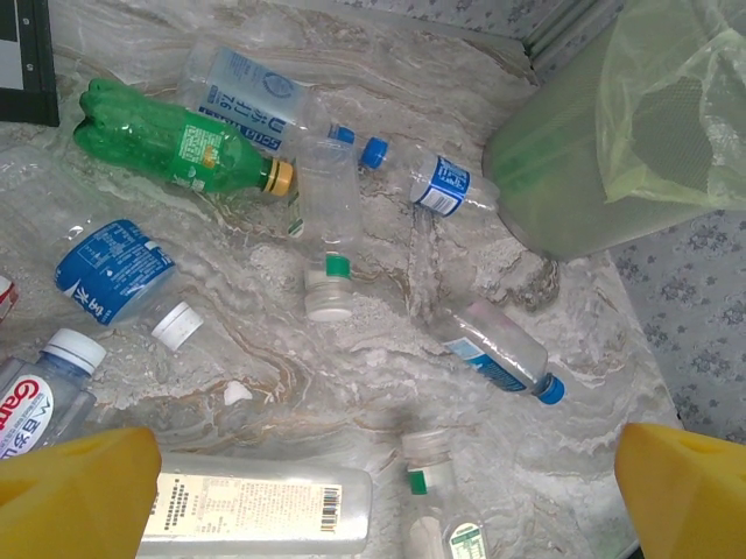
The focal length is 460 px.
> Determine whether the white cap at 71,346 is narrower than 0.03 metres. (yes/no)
Yes
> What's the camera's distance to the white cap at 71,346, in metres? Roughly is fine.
0.28 metres
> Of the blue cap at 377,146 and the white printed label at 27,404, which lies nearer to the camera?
The white printed label
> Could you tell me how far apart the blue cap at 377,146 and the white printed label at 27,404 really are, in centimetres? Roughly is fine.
36 centimetres
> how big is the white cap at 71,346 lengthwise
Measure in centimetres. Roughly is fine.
3 centimetres
